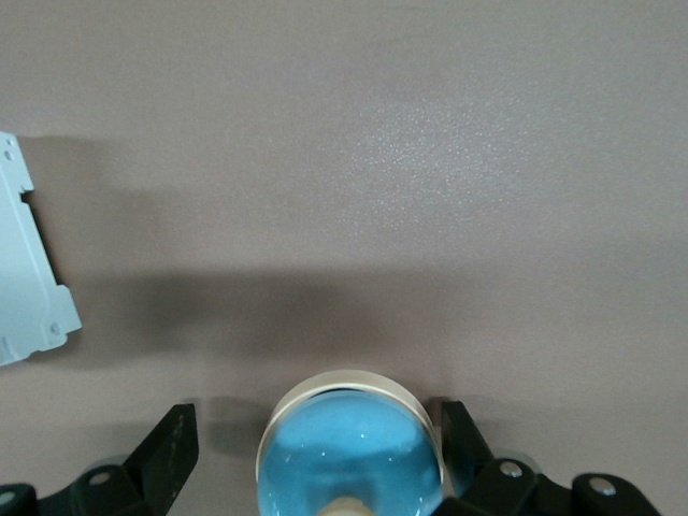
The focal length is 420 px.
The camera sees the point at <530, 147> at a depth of 0.140 m.
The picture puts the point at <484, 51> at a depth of 0.138 m.
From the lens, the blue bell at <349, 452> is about 0.122 m away.
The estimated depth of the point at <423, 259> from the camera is 0.144 m.
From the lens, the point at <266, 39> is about 0.140 m away.
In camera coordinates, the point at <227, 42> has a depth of 0.140 m.
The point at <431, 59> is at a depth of 0.139 m.
